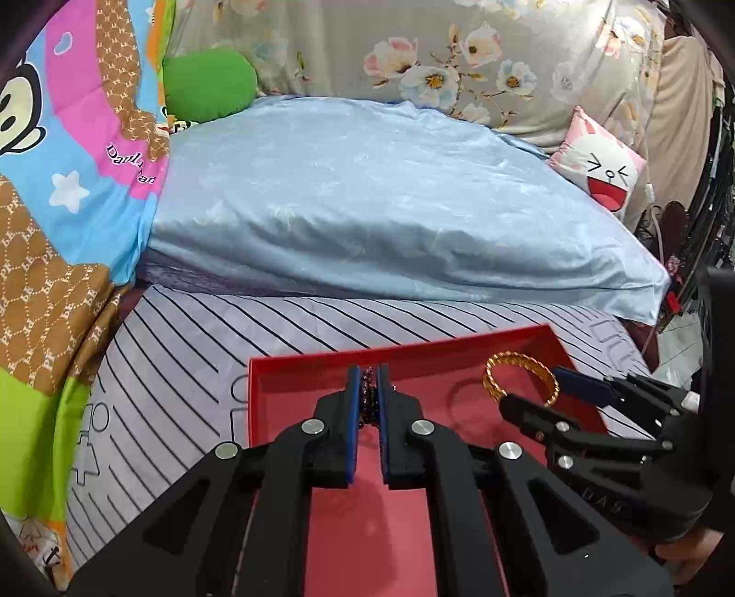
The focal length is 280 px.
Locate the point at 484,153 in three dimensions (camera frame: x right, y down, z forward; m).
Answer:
(0.325, -0.403, 0.664)

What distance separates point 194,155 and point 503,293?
56.8cm

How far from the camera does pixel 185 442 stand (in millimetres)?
150

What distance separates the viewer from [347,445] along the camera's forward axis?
7.0 centimetres

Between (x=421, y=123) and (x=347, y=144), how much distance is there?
1.414 feet

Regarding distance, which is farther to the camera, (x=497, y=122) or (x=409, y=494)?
(x=497, y=122)

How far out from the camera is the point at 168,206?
0.28 meters

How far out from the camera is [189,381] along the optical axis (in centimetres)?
18.2

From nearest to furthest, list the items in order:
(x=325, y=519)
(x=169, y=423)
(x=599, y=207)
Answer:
(x=325, y=519) → (x=169, y=423) → (x=599, y=207)

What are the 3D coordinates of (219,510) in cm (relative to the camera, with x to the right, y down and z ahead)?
(-3.1, 4.4, 4.1)

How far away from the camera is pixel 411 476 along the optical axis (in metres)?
0.06

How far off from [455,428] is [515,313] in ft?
0.52

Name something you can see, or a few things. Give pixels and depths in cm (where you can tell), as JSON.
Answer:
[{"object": "floral cloth", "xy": [460, 55]}, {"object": "green cushion", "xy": [209, 83], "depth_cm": 53.6}, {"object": "pink laughing-face cushion", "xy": [601, 160]}, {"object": "dark beaded bracelet", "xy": [368, 399]}, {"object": "pale blue satin pillow", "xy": [395, 202], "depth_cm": 34.2}]

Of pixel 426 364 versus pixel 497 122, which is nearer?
pixel 426 364

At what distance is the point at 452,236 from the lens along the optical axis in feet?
1.06

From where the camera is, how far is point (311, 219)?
29.5 centimetres

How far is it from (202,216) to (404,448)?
31.2 cm

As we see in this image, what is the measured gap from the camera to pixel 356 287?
34.3 centimetres
